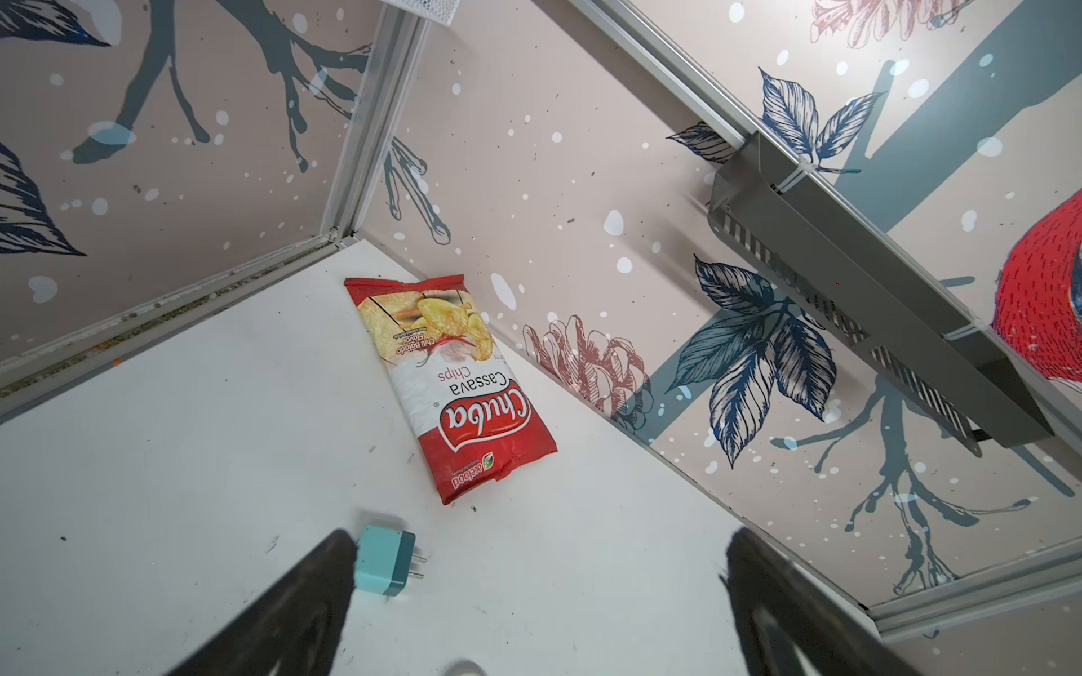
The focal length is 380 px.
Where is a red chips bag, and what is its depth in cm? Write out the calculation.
Pixel: (479, 428)
Opposite edges: (414, 284), (501, 477)
Size in the image = sqrt((501 - 414)^2 + (477 - 284)^2) = 212 px
Physical size: about 26.1 cm
Depth = focal length * physical size / size in the image = 380 * 26.1 / 212 = 46.8 cm
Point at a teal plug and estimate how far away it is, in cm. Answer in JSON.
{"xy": [381, 571], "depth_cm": 30.0}
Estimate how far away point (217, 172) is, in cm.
38.7
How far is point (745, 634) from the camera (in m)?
0.087
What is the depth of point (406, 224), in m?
0.614
